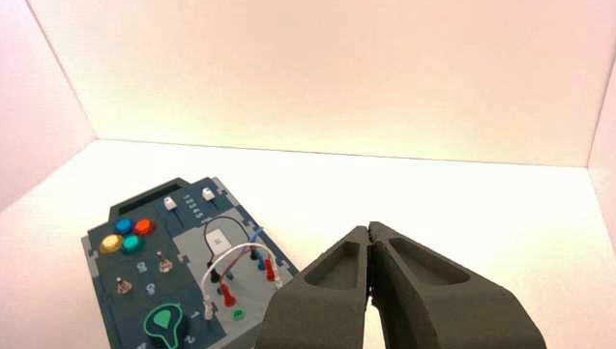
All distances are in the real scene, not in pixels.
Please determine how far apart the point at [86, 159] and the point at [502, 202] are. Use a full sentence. The vector from the point at [86, 159] to the point at [502, 202] has a length of 34.7 inches.
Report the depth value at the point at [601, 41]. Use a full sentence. From the lens, the point at [601, 41] is about 22.6 inches away.
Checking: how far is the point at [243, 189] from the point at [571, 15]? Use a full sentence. The real-world distance between the point at [243, 189] and the point at [571, 15] is approximately 24.1 inches.
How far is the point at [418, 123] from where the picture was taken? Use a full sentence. The z-distance from the camera to the point at [418, 123] is 29.4 inches.
